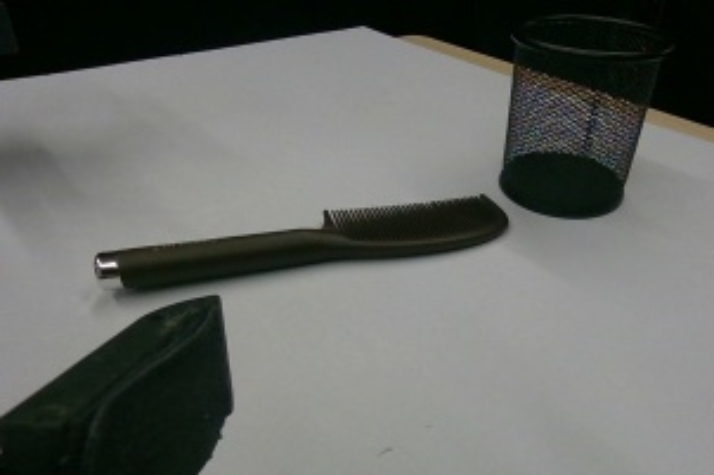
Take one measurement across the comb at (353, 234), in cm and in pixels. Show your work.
True size: about 21.7 cm
Edge pixels: (94, 267), (505, 216)
Apparent size = sqrt((505 - 94)^2 + (267 - 216)^2) = 414 px
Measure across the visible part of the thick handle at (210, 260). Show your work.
True size: about 10.8 cm
Edge pixels: (119, 271), (346, 244)
Apparent size = sqrt((346 - 119)^2 + (271 - 244)^2) = 229 px
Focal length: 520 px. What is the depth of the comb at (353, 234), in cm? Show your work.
Distance from the camera = focal length * true size / apparent size = 520 * 21.7 / 414 = 27.3 cm
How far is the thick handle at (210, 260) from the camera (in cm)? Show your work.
Distance from the camera = focal length * true size / apparent size = 520 * 10.8 / 229 = 24.5 cm
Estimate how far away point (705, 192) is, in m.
0.351
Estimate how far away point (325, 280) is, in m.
0.266
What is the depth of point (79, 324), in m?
0.235
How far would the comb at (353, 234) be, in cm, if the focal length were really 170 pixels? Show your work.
Distance from the camera = focal length * true size / apparent size = 170 * 21.7 / 414 = 8.9 cm
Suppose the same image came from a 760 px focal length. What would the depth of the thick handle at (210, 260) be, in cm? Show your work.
Distance from the camera = focal length * true size / apparent size = 760 * 10.8 / 229 = 35.8 cm
